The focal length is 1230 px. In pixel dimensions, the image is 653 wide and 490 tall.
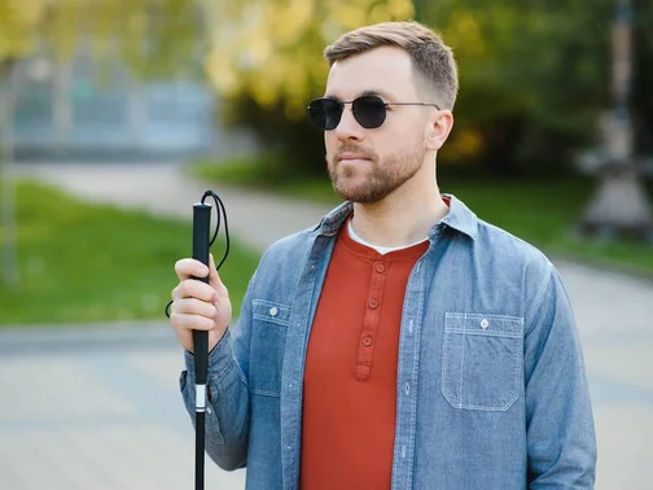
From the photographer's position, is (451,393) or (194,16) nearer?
(451,393)

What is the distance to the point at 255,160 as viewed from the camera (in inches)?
1495

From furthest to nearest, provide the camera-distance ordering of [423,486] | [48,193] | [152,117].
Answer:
[152,117]
[48,193]
[423,486]

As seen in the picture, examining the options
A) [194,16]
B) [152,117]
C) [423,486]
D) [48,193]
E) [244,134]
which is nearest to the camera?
[423,486]

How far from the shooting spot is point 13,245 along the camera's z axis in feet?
56.4

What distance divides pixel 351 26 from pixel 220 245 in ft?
13.2

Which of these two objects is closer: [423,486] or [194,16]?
[423,486]

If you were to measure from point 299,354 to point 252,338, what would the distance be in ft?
0.73

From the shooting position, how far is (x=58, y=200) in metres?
25.1

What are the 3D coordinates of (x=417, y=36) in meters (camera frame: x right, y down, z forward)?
(0.21, -0.48, 2.83)

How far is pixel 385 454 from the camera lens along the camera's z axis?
2712 mm

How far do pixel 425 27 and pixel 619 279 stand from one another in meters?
12.8

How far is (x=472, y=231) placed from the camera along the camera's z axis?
281 cm

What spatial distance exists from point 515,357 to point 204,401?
2.34ft

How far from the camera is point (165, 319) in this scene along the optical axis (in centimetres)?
1167

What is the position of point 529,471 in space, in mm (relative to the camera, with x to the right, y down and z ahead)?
(458, 510, 2769)

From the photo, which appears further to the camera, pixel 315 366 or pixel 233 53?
pixel 233 53

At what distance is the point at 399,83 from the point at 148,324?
8758 millimetres

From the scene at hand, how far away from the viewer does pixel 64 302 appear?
1272cm

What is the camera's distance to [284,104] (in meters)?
31.1

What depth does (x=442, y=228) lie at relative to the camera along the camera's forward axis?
2817 mm

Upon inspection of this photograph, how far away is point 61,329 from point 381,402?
8777 mm

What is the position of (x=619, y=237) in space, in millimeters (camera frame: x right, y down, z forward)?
(4304, -104, 18022)
